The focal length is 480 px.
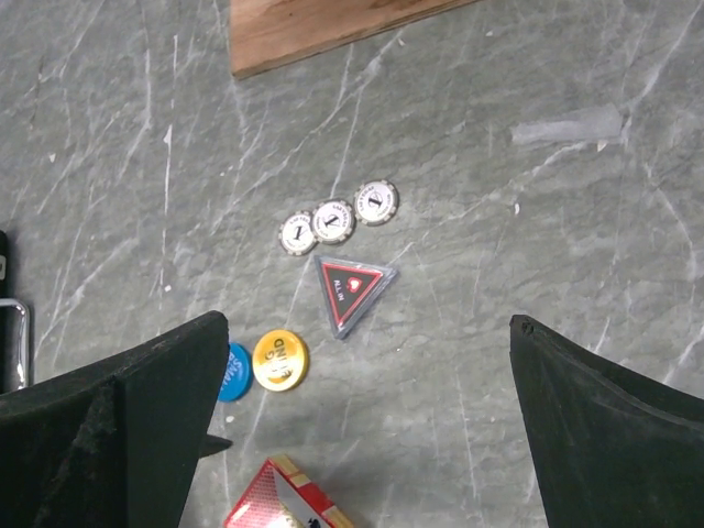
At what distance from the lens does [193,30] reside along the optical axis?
20.83 inches

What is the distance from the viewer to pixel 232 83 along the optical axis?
0.49m

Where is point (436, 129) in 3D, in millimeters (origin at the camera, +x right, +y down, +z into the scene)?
(69, -110, 386)

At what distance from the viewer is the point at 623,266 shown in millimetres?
308

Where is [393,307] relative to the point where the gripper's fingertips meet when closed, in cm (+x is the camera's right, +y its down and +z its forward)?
(2.8, 1.6, 22.2)

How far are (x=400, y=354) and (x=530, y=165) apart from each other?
0.17 meters

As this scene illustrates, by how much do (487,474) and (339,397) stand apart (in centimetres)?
12.3

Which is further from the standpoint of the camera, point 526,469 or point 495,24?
point 495,24

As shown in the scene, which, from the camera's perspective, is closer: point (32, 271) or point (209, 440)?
point (209, 440)

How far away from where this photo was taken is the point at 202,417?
132 millimetres

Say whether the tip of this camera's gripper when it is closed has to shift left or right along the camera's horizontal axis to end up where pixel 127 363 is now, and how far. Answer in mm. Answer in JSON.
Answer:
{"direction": "left", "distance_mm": 51}

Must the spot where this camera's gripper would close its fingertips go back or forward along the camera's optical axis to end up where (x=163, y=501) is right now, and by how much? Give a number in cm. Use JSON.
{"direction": "back", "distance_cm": 3.9}

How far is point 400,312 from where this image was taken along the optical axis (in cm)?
36.8

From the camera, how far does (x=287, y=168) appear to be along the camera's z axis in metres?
0.44

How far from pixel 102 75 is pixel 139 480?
60.1cm

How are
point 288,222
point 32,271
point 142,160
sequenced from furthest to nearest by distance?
1. point 32,271
2. point 142,160
3. point 288,222

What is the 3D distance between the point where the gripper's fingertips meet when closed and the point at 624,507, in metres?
0.09

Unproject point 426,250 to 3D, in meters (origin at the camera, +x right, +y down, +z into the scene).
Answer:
(0.058, -0.011, 0.369)

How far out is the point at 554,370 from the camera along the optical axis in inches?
4.07

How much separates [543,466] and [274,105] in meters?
0.42

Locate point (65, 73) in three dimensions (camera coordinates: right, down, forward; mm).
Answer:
(-353, -236, 609)

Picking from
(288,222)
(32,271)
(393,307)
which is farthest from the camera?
(32,271)

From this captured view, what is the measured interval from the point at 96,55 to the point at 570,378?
0.67 m

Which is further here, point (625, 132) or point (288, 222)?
point (288, 222)

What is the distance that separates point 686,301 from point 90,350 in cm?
52.3

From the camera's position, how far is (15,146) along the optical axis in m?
0.62

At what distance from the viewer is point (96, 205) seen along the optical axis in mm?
536
